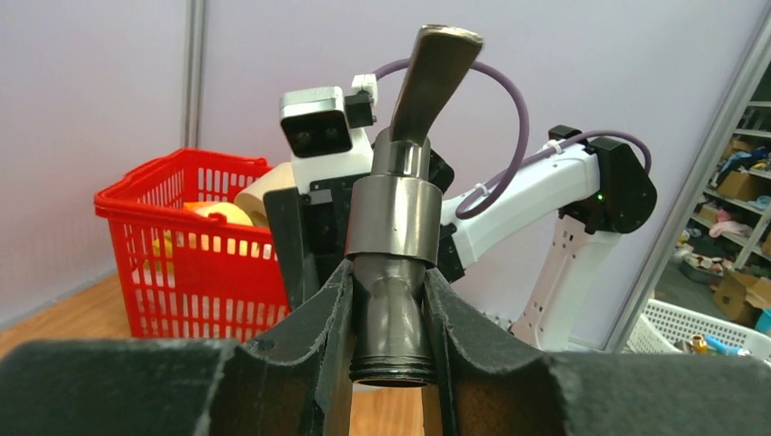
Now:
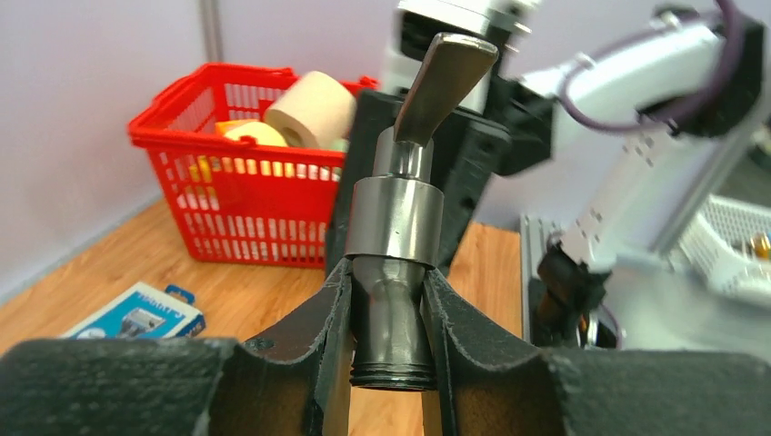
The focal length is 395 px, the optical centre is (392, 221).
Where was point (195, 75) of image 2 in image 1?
[171, 157]
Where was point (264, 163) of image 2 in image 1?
[230, 241]
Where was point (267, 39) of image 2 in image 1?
[245, 132]
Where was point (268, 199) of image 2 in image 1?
[229, 278]
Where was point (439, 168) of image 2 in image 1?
hidden
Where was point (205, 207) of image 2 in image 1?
[160, 284]
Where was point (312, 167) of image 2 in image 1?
hidden
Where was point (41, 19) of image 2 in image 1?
[29, 94]
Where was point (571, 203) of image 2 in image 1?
[525, 299]
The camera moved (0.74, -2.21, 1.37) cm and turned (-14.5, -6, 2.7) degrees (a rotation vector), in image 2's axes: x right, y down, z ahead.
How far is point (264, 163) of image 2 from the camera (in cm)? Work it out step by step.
In image 1: (230, 241)
Lens distortion: small
With the camera's turn undone = (230, 241) rotated by (14.5, 6, -2.7) degrees = (273, 148)
Shift in y = 148 - 163 = -15 px
Pixels from centre = 148 - 221 = -73 px
Depth = (focal length * move down - pixels from centre * move ahead) / shift = (395 * (-2.21) - (-73) * 1.37) / (-15) = (-872.95 - (-100.01)) / (-15) = -772.94 / (-15) = 51.5 cm
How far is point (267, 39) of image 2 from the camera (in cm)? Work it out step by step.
In image 1: (245, 132)
Lens distortion: small
With the camera's turn undone = (245, 132) rotated by (14.5, 6, -2.7) degrees = (273, 30)
Shift in y = 30 - 39 = -9 px, too small to triangulate
Depth by eye ~ 80.6 cm
